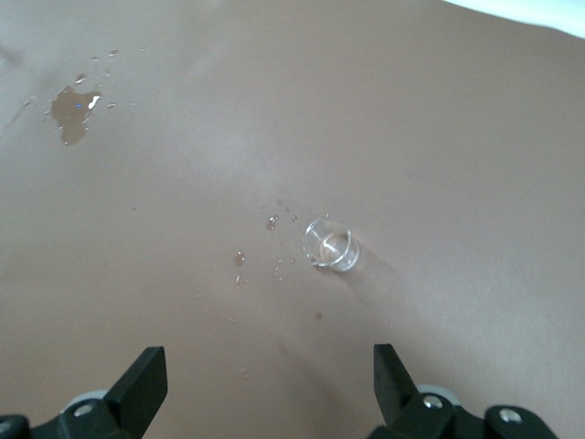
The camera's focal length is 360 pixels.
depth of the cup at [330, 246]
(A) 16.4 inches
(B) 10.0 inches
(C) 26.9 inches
A
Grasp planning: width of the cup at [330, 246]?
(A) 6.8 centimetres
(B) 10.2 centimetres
A
